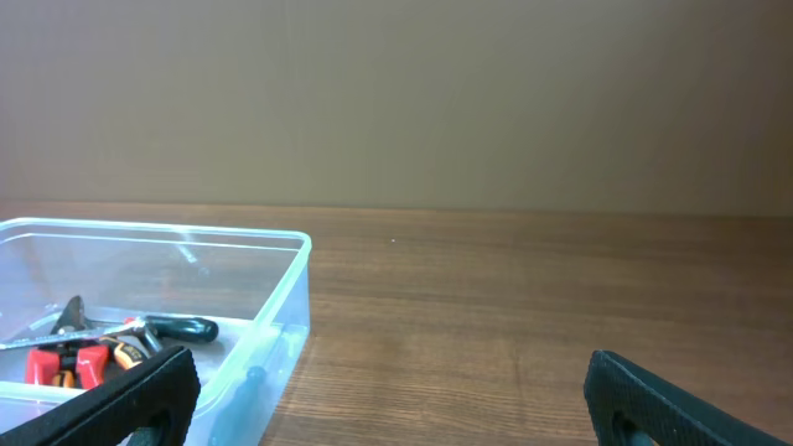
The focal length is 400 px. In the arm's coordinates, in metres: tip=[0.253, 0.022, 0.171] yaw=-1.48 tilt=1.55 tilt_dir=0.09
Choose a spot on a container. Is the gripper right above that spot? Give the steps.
Container: pixel (279, 316)
Going straight down, the gripper lands: below the image
Offset right in the image ≈ -0.078 m
Offset up in the image ≈ 0.147 m
Image right, in the arm's axes = (cos(yaw), sin(yaw)) = (cos(-1.48), sin(-1.48)) = (0.091, -0.996)
Image up, in the arm's axes = (-sin(yaw), cos(yaw)) = (0.996, 0.091)
Move = offset right · image right + offset up · image up = -0.078 · (0.091, -0.996) + 0.147 · (0.996, 0.091) = (0.139, 0.091) m
Target = tip + move = (0.253, 0.022) + (0.139, 0.091) = (0.392, 0.113) m
Length of the move = √(0.139² + 0.091²) = 0.166 m
Lined up (within 0.02 m)? 0.166 ≥ 0.02, so no
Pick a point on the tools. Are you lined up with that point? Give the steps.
Tools: pixel (88, 359)
Going straight down, the gripper lands: below the image
Offset right in the image ≈ -0.238 m
Offset up in the image ≈ 0.159 m
Image right, in the arm's axes = (cos(yaw), sin(yaw)) = (cos(-1.48), sin(-1.48)) = (0.091, -0.996)
Image up, in the arm's axes = (-sin(yaw), cos(yaw)) = (0.996, 0.091)
Move = offset right · image right + offset up · image up = -0.238 · (0.091, -0.996) + 0.159 · (0.996, 0.091) = (0.137, 0.252) m
Target = tip + move = (0.253, 0.022) + (0.137, 0.252) = (0.390, 0.274) m
Length of the move = √(0.137² + 0.252²) = 0.287 m
Lined up (within 0.02 m)? 0.287 ≥ 0.02, so no
